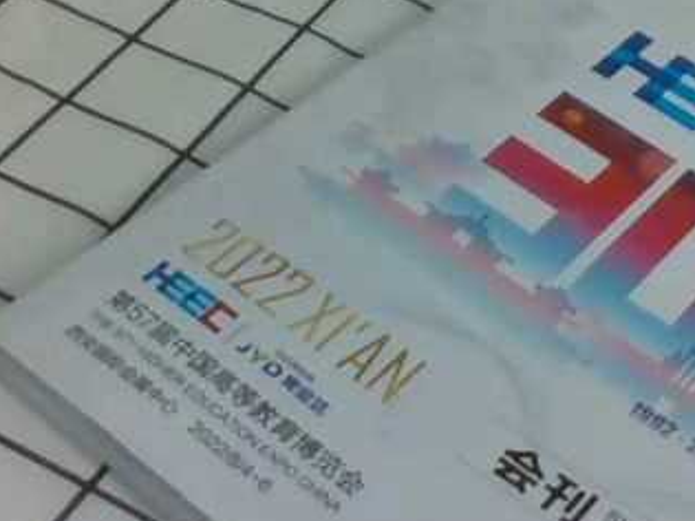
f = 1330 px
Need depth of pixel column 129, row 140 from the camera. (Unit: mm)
452 mm
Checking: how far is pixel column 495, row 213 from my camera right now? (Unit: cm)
42.4 cm
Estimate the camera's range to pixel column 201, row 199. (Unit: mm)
417 mm
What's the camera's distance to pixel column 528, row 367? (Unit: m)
0.384 m
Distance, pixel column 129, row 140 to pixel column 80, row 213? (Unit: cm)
3.7 cm
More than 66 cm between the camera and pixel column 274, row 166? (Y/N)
N
